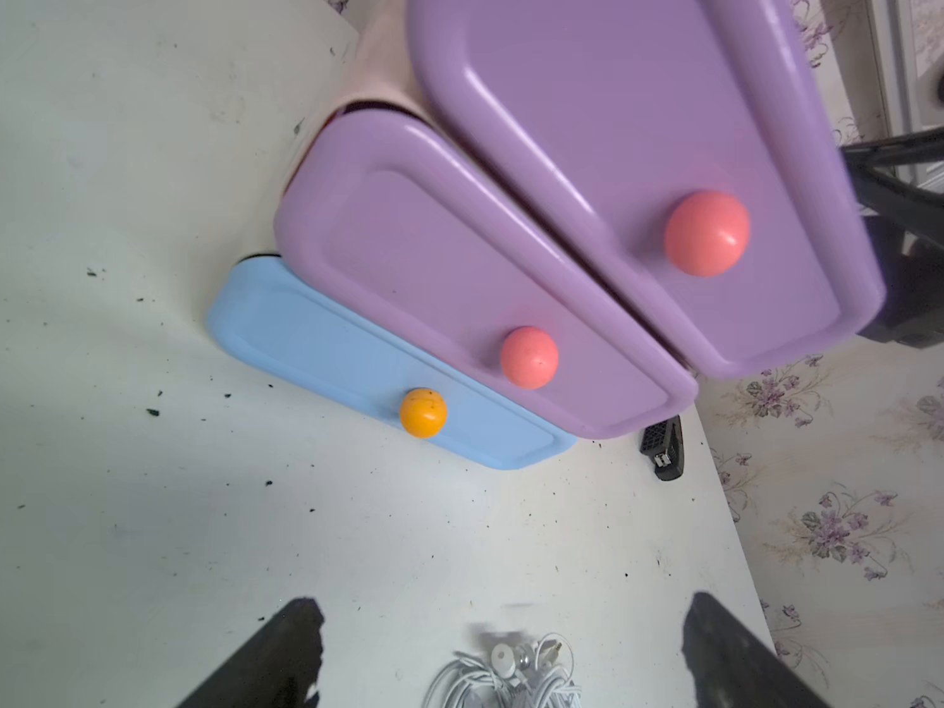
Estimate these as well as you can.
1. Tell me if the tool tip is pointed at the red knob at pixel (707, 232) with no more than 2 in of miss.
No
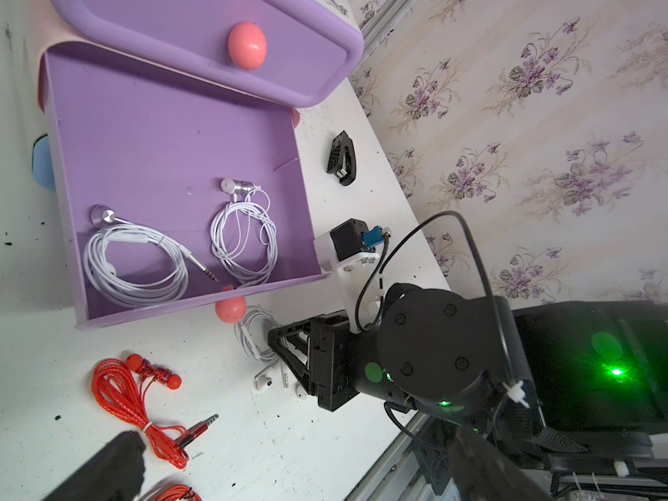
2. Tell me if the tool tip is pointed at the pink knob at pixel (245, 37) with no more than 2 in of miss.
No
